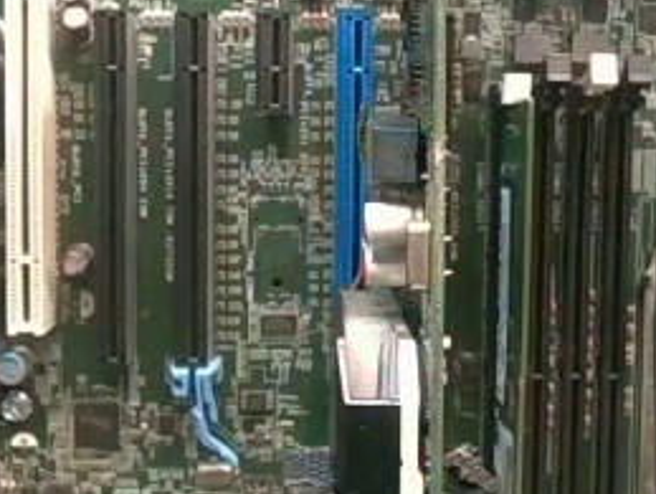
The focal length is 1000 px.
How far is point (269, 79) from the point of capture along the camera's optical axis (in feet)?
0.83

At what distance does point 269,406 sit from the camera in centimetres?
26.6

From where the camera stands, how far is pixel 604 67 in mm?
240

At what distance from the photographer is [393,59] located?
25.6 centimetres

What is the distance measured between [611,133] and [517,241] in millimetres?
40

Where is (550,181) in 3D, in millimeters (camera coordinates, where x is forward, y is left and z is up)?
(257, -58, 17)

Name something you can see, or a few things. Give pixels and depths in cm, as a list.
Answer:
- motherboard (188, 64): 25.2 cm

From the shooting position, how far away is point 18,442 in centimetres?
26.6

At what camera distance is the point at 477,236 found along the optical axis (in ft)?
0.86

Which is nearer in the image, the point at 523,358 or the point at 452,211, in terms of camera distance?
the point at 523,358

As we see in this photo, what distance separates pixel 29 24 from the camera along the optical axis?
242mm

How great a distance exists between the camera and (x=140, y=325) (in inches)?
10.33

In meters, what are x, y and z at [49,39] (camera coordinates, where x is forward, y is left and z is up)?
(0.246, 0.069, 0.052)

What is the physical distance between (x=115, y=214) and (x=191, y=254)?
0.02 metres

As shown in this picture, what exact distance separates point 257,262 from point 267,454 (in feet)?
0.17

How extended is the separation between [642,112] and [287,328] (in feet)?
0.36

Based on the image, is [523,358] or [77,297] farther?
[77,297]
